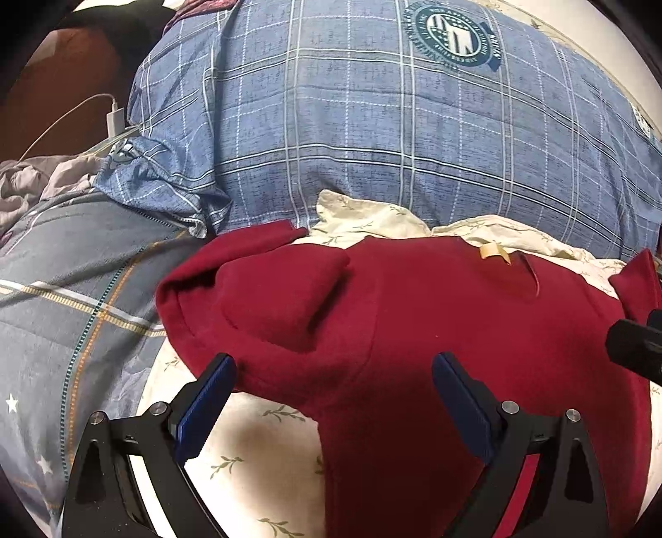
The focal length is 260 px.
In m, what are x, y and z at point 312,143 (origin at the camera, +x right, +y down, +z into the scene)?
(-0.026, -0.168, 0.275)

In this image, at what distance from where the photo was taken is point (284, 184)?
0.994ft

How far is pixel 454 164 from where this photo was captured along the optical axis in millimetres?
273

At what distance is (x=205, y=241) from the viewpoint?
307 mm

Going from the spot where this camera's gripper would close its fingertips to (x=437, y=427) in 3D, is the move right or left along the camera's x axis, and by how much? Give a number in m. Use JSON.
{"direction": "right", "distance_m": 0.059}

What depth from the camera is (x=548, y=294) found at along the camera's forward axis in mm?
202

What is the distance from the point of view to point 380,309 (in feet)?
0.600

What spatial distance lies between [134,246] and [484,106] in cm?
46.8

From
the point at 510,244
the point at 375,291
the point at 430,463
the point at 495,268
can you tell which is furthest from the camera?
the point at 510,244

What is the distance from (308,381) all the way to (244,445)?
0.058 m

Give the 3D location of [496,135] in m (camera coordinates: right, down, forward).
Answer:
(0.220, -0.200, 0.250)

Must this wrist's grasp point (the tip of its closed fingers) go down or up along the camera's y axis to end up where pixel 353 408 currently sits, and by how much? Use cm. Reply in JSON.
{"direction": "down", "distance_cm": 3.6}

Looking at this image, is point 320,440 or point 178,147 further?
point 178,147

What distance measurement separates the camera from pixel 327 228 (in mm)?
313

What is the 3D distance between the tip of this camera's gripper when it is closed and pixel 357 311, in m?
0.057

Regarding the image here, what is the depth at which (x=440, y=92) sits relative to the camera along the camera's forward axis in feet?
0.786

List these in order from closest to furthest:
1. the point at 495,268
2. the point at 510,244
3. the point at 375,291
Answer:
the point at 375,291 → the point at 495,268 → the point at 510,244

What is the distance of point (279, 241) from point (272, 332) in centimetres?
15.9

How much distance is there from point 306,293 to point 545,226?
37.5 cm

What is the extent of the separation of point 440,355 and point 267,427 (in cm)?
10.6

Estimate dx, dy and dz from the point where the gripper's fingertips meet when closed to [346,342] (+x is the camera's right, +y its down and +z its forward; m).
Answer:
(0.008, 0.004, 0.032)

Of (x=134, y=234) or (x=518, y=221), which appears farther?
(x=518, y=221)

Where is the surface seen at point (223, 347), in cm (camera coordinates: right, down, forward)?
(-6.2, 3.6, 13.0)

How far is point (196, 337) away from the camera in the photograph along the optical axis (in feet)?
0.509

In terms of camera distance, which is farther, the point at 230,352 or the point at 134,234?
the point at 134,234

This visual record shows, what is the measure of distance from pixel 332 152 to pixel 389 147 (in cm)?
6.9

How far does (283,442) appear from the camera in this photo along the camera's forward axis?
0.124m
